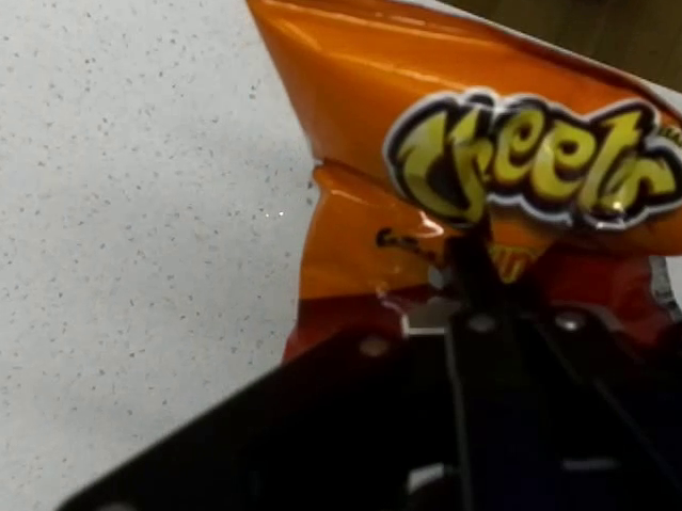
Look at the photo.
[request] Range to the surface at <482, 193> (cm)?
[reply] 14.6 cm.
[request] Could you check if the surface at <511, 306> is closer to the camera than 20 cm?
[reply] Yes.
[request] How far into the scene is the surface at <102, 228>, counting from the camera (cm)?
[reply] 42.4 cm.
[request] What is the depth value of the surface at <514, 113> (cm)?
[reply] 14.1 cm.
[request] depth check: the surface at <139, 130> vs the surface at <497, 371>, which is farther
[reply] The surface at <139, 130>.
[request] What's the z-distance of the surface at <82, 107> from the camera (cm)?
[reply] 40.7 cm.
